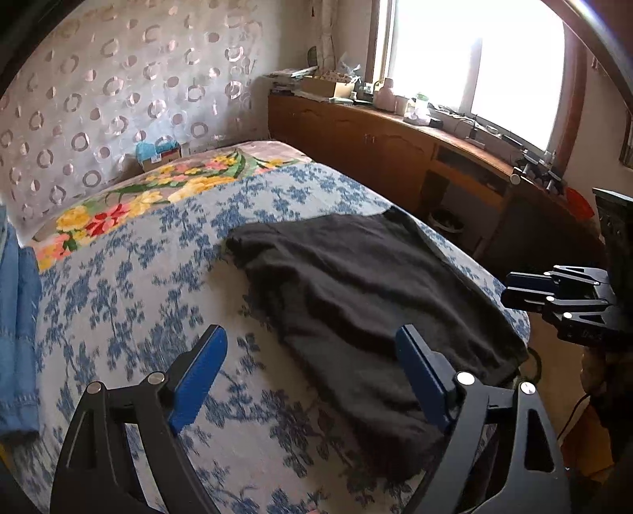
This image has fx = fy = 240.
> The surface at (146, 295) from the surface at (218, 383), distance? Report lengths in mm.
123 mm
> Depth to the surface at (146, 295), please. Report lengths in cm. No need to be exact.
21 cm
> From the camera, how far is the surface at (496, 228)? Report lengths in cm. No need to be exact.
60 cm
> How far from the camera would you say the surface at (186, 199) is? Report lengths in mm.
332 mm
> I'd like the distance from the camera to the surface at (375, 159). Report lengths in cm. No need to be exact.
134 cm
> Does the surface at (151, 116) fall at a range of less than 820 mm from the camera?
Nope
